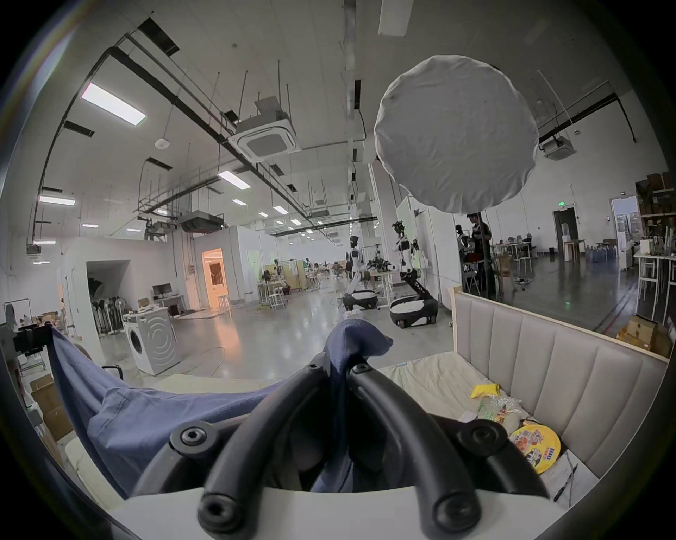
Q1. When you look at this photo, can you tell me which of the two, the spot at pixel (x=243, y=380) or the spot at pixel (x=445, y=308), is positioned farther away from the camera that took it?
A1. the spot at pixel (x=445, y=308)

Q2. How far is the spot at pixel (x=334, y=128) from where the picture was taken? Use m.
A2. 5.14 m

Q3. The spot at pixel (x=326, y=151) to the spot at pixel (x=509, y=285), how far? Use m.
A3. 6.81 m

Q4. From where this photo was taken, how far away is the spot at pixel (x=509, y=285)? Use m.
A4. 3.13 m

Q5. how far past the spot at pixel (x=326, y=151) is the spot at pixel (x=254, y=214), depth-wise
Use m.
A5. 1.25 m

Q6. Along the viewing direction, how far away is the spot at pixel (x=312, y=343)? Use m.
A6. 2.81 m

